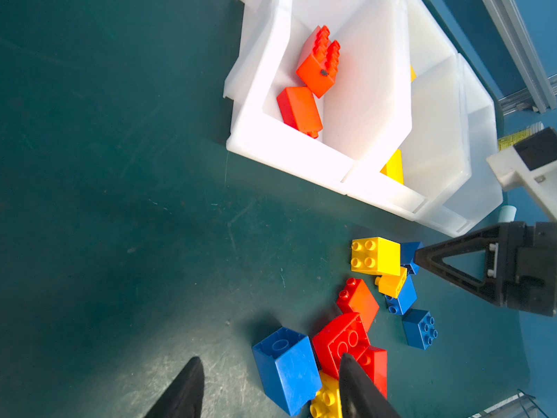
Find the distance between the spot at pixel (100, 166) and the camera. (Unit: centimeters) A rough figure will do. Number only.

13

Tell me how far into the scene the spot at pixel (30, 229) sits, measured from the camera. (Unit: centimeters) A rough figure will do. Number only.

11

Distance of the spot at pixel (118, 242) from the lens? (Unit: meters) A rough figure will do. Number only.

0.13

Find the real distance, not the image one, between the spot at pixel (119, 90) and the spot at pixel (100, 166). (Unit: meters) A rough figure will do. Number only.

0.05

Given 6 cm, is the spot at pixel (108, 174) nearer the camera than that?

No

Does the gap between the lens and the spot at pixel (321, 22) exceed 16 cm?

Yes

